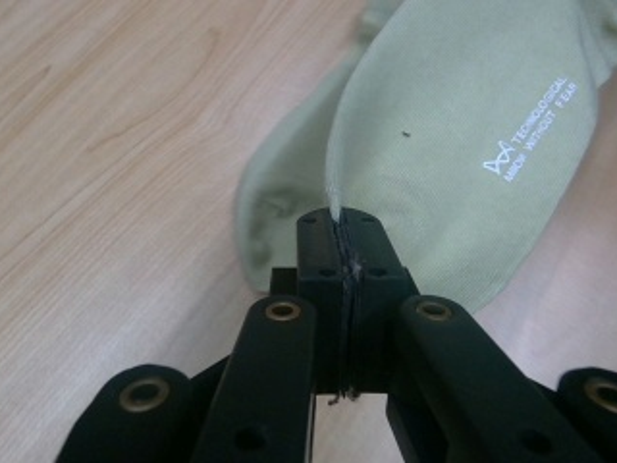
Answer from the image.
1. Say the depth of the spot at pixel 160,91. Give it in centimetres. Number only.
22.2
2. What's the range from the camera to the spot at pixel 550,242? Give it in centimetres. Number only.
19.5
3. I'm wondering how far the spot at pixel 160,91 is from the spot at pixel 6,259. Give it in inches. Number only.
4.4
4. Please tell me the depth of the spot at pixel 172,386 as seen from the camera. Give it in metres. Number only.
0.060
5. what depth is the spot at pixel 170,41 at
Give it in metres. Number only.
0.235
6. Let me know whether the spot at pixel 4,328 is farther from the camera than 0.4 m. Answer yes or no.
no
